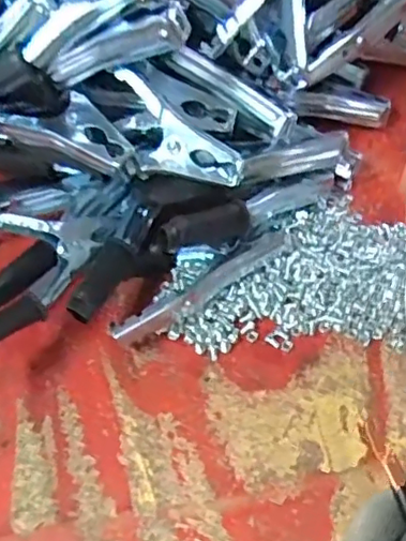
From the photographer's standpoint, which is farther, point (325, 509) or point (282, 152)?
point (282, 152)

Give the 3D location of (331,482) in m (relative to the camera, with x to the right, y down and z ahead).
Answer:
(0.079, 0.130, 0.353)

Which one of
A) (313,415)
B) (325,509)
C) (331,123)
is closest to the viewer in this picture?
(325,509)

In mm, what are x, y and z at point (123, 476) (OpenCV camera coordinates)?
(-51, 131, 380)

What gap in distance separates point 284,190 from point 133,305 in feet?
0.45

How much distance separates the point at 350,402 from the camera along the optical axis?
15.05 inches

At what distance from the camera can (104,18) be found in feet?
1.31

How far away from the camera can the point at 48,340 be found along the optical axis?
449mm

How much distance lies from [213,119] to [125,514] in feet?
0.87

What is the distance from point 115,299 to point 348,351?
0.17 m

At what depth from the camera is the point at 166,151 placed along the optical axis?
1.385 feet

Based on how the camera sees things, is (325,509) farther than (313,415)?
No

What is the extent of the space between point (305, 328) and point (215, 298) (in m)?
0.07

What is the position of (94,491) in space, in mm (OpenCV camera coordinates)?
(-69, 140, 377)

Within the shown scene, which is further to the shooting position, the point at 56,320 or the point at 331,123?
the point at 331,123

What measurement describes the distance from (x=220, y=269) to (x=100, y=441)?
0.14 m

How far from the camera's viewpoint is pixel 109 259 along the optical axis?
448mm

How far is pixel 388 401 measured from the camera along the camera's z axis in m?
0.38

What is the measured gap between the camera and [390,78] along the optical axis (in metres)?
0.54

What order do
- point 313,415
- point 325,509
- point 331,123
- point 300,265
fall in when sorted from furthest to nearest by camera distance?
point 331,123 > point 300,265 > point 313,415 > point 325,509

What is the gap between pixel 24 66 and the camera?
0.40m

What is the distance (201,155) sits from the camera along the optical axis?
41.9cm

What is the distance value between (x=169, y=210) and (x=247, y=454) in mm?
181
